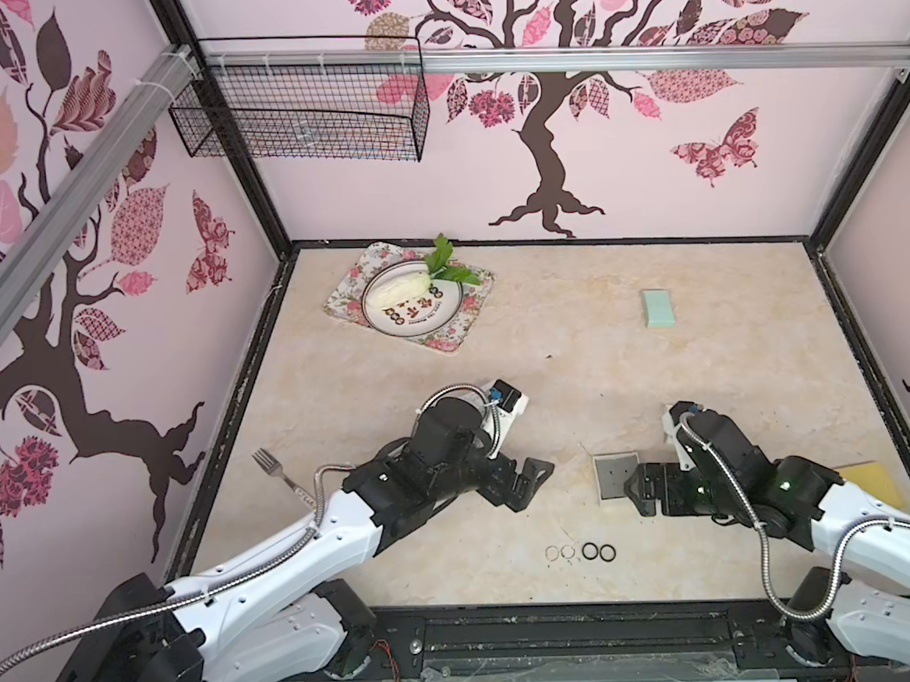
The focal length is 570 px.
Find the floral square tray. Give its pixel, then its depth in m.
(391, 289), 1.082 m
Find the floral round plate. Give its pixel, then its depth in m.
(403, 299), 1.097 m
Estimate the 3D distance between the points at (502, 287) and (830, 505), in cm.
73.3
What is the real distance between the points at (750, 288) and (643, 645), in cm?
69.5
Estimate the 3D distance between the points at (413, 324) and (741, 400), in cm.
61.3
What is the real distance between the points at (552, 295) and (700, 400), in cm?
35.1
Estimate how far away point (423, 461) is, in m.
0.618
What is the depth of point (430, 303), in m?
1.113
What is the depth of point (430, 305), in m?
1.112
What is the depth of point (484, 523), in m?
0.859
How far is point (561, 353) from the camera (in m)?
1.060
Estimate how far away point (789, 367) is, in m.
1.036
